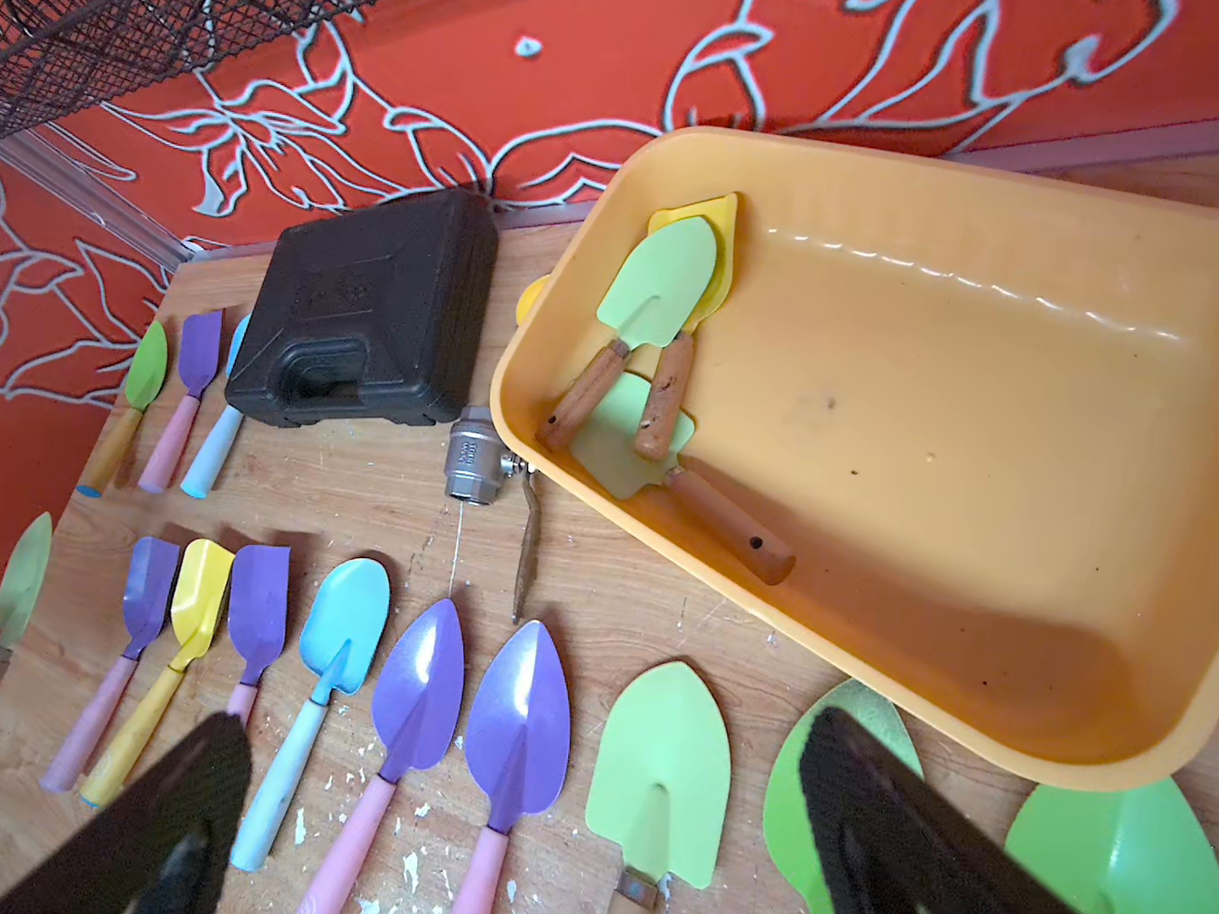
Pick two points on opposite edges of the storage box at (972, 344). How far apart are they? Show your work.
True size: about 25.2 cm
Edges: (799, 643), (1066, 183)
Size in pixels = sqrt((1066 - 799)^2 + (643 - 183)^2) = 532 px
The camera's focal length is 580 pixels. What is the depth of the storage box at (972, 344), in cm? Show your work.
Depth = focal length * true size / size in pixels = 580 * 25.2 / 532 = 27.5 cm
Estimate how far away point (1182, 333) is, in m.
0.29
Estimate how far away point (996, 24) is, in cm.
33.6
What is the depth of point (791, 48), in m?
0.38
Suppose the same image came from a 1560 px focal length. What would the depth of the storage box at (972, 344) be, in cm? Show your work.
Depth = focal length * true size / size in pixels = 1560 * 25.2 / 532 = 73.9 cm
